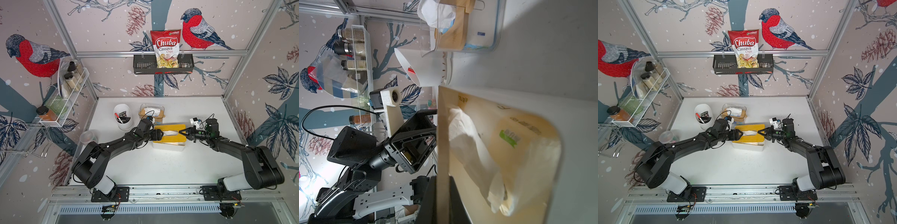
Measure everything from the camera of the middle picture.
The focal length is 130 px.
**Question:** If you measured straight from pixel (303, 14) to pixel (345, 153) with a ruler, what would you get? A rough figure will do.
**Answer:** 78 cm

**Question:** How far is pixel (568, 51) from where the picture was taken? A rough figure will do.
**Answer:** 13 cm

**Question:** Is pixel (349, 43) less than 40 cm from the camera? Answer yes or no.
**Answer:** no

